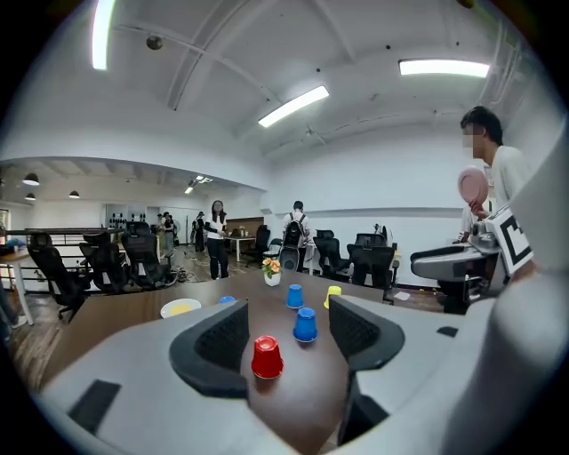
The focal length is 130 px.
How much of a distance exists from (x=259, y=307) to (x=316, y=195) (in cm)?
277.2

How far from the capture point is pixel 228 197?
494.4 cm

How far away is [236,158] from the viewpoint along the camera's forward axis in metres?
2.814

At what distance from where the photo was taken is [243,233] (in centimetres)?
449.6

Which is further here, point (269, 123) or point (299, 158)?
point (299, 158)

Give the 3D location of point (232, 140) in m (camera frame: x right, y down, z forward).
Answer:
(-1.283, -2.101, 2.687)

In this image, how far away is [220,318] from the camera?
60mm

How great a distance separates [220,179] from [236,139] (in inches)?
42.66

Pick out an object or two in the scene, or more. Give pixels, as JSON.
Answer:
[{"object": "red cup", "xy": [266, 357]}]

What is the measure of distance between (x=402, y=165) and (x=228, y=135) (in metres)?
3.644

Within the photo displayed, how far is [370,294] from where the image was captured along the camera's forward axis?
0.557 metres

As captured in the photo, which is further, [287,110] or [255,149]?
[255,149]

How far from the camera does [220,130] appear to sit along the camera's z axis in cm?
244.1

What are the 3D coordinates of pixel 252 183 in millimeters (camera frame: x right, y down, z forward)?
(-879, -1171, 3201)

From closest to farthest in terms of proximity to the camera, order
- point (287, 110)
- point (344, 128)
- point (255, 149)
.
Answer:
point (287, 110) → point (344, 128) → point (255, 149)

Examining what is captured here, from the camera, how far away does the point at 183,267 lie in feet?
9.379

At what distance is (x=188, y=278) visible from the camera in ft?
7.479

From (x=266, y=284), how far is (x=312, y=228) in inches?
98.26
